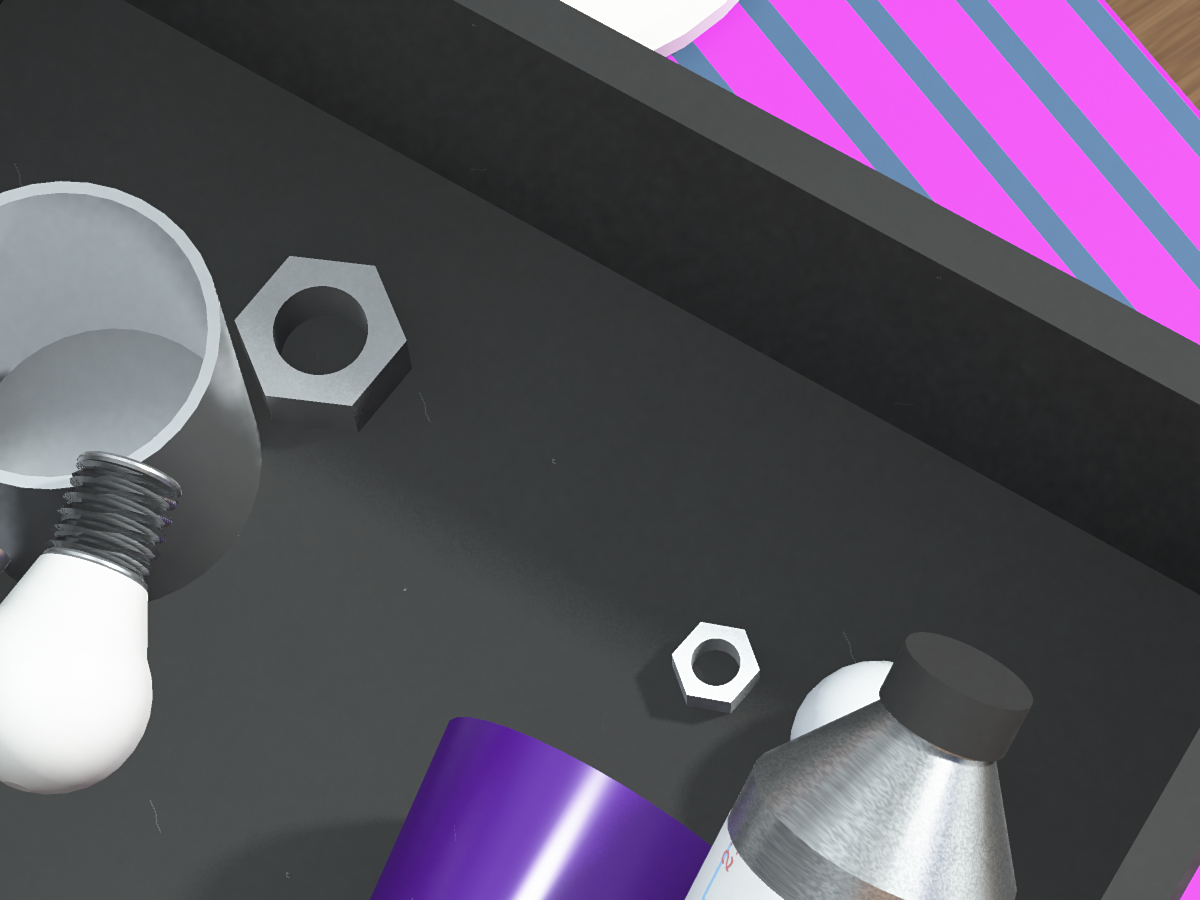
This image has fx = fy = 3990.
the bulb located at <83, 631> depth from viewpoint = 35 in.
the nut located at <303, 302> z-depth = 40 in.
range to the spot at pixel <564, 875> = 35 in.
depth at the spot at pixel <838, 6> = 42 in.
